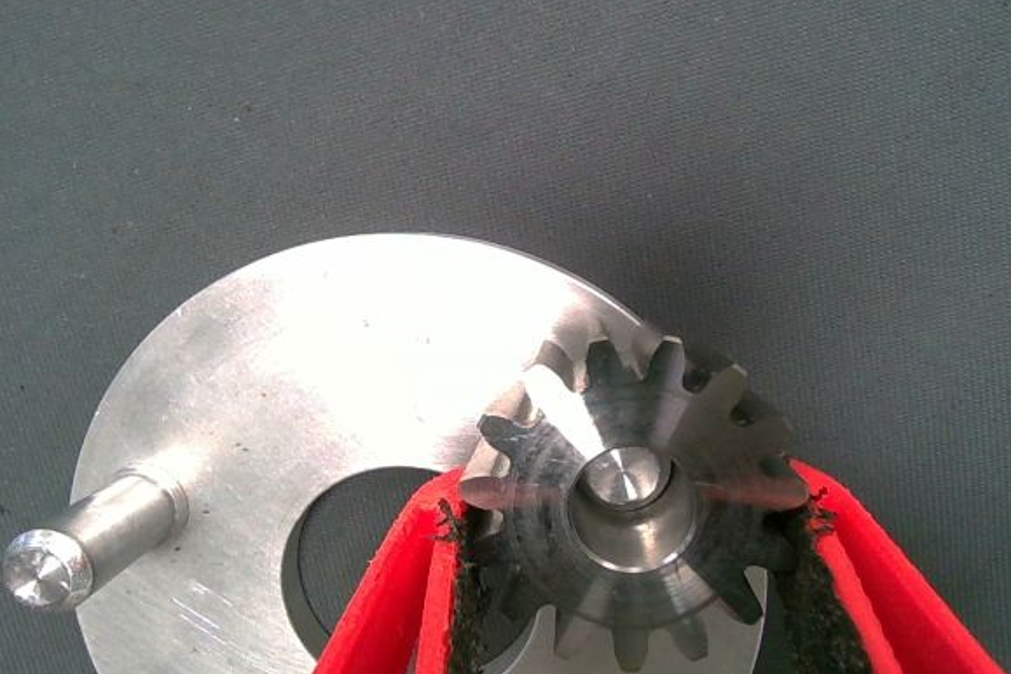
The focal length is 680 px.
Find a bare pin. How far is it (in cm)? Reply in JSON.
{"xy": [88, 538], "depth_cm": 10.7}
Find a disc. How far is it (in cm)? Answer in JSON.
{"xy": [315, 371], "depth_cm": 12.1}
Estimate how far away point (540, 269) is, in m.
0.116
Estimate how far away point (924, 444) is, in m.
0.129
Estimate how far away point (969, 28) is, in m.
0.117
